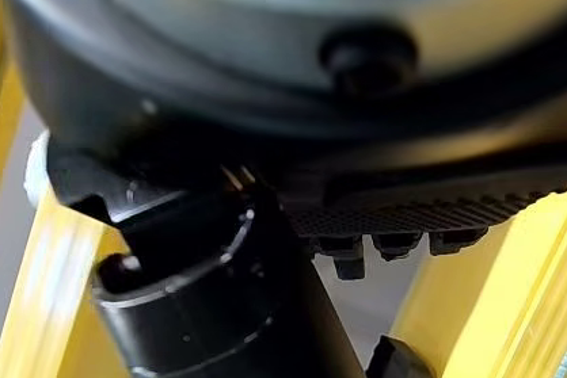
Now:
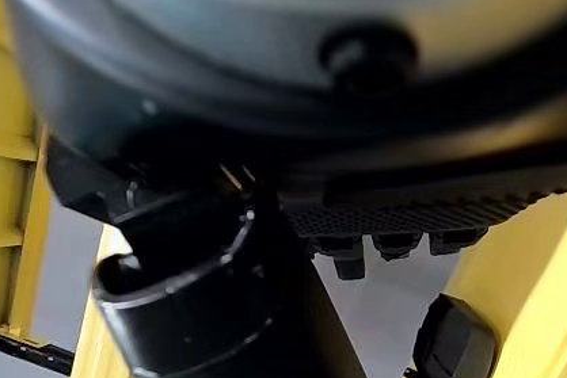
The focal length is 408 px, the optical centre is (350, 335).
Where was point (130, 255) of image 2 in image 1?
on the gripper
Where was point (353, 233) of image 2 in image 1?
on the gripper
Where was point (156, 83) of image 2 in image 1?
on the gripper
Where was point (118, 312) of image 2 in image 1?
on the gripper
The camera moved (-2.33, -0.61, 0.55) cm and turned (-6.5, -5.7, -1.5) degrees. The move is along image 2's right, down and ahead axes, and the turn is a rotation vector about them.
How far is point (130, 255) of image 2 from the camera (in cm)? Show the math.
Same point in image 1: it moves with the camera, so can't triangulate
Depth by eye ~ 6.2 cm
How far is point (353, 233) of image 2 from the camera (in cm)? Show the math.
Same point in image 1: it moves with the camera, so can't triangulate
Depth by eye ~ 8.1 cm
